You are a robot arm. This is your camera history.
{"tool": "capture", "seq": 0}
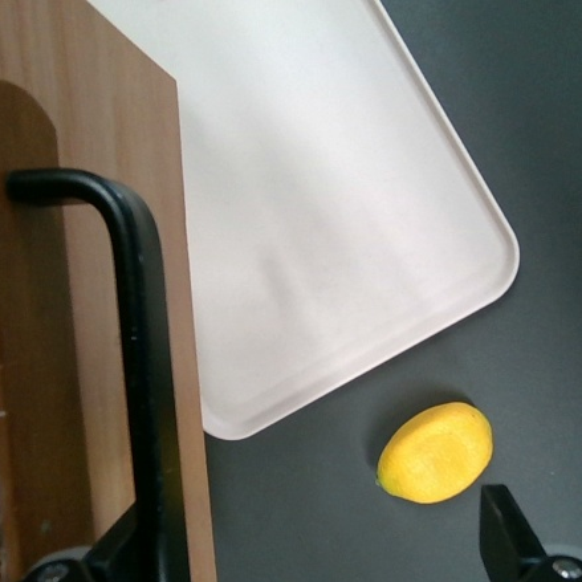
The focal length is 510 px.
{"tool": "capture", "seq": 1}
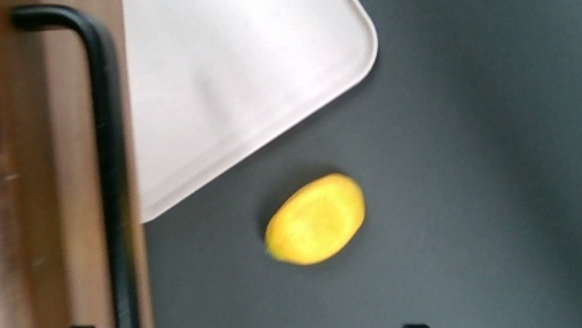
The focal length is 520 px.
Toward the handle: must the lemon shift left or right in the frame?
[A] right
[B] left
[B] left
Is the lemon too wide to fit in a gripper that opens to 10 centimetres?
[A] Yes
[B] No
[B] No
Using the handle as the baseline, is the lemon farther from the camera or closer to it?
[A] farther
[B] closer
[A] farther
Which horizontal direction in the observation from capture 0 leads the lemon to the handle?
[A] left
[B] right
[A] left
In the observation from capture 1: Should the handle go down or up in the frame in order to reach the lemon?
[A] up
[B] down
[B] down
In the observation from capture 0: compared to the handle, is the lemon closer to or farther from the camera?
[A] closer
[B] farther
[B] farther
